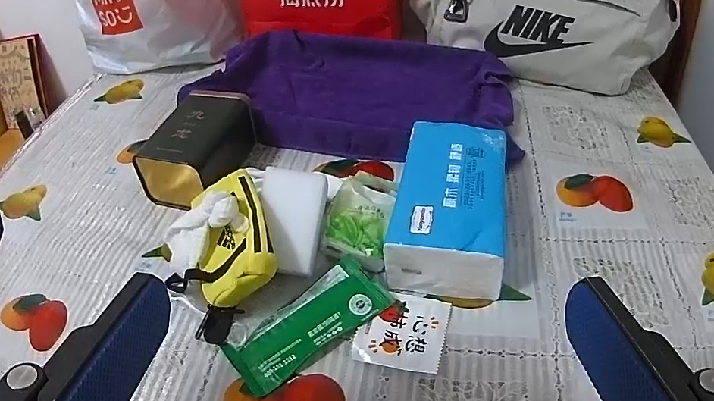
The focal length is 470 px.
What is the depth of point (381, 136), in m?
0.472
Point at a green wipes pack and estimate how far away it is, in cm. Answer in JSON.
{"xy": [310, 330], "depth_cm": 31.7}
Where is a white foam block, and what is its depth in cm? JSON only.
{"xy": [295, 209], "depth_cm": 35.4}
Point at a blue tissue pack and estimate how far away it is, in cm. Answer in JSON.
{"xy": [450, 209], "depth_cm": 34.4}
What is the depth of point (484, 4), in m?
0.587
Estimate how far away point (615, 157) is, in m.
0.477
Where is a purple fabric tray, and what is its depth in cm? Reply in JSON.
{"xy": [359, 99], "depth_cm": 57.7}
